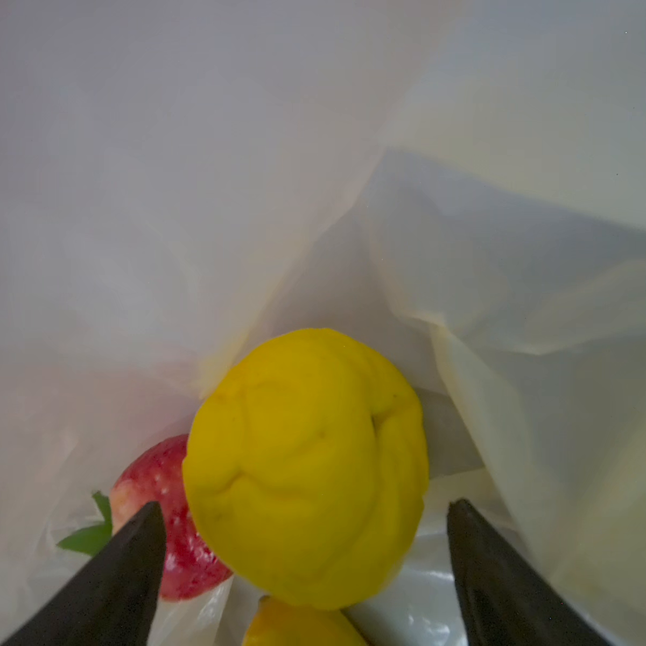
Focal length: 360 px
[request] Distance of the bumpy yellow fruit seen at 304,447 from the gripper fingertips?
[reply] Close to 1.9 cm.
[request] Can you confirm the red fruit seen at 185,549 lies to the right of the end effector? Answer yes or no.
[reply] no
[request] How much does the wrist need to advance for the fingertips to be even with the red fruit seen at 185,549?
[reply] 1.2 cm or so.
